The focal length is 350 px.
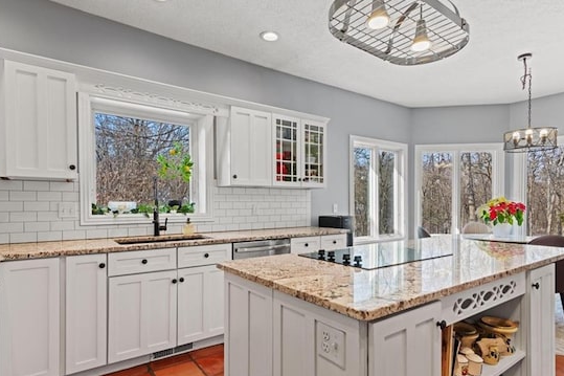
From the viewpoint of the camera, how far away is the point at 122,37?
3106 mm

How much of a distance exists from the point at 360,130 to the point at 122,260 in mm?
3653

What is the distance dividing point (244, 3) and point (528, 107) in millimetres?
4413

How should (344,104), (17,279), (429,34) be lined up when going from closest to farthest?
1. (429,34)
2. (17,279)
3. (344,104)

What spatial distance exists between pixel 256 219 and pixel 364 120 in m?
2.33

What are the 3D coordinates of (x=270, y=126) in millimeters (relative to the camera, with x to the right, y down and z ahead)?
(-121, -657, 3712)

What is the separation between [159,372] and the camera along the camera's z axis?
255cm

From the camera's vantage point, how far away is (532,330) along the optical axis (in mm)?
1904

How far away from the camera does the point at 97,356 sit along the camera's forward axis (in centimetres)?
241

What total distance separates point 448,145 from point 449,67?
1.89 metres

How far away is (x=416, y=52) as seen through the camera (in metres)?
1.77

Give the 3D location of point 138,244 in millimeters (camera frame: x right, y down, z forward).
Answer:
(-1097, 434, 2663)

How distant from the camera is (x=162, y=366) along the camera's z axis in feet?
8.67

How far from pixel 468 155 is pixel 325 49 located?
3338 millimetres

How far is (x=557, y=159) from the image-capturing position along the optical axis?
4908 mm

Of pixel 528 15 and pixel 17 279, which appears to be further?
pixel 528 15

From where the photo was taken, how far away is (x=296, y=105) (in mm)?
4298

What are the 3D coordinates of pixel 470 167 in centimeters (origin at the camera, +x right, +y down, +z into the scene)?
(303, -34, 551)

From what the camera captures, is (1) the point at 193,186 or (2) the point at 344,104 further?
(2) the point at 344,104

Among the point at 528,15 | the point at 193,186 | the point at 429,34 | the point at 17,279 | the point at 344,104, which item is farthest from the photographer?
the point at 344,104

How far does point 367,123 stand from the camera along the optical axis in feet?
16.8

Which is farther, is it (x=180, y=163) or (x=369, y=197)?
(x=369, y=197)

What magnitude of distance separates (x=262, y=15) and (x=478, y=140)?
4203 mm
